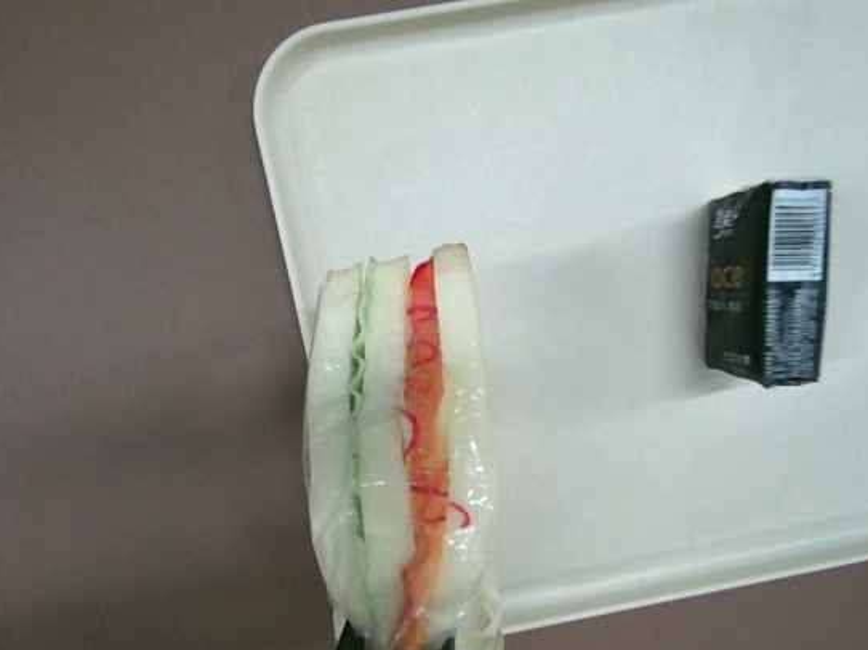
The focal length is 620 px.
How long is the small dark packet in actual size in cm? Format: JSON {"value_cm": 7.3}
